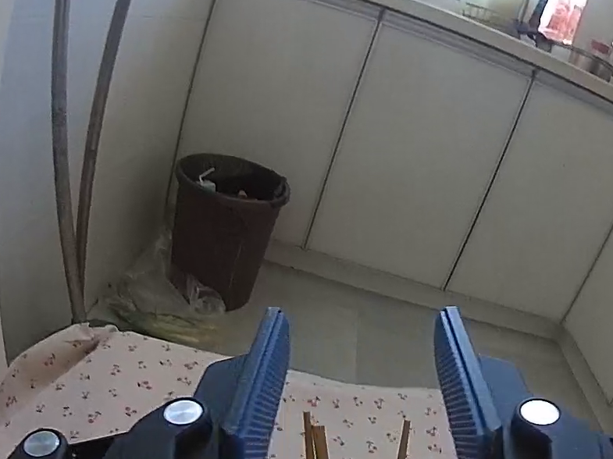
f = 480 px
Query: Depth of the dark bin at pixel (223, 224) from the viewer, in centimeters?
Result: 94.0 cm.
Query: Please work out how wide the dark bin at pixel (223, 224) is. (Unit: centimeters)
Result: 21.3 cm.
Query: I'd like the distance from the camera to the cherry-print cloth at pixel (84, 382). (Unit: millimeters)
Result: 431 mm.
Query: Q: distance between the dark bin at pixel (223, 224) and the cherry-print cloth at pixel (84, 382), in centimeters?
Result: 53.1 cm.
